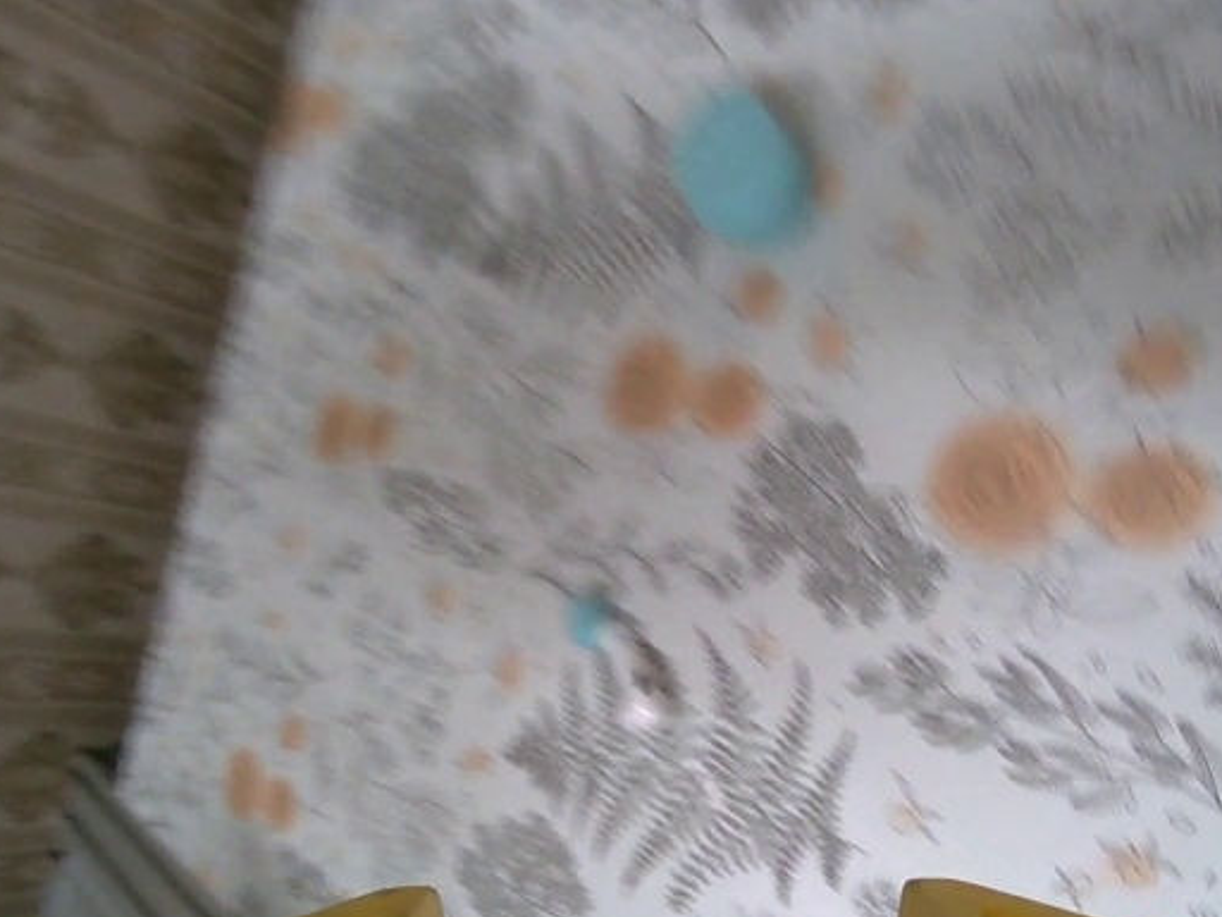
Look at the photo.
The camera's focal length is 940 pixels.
Operator: For my lab report, what is the width of the larger teal-blue pebble at pixel (743,165)?
a: 0.043 metres b: 0.025 metres
Robot: a
Operator: Not the pixel distance, the real one: how far is the tiny teal-blue earbud at pixel (590,622) from the larger teal-blue pebble at pixel (743,165)?
a: 0.173 metres b: 0.080 metres
Robot: a
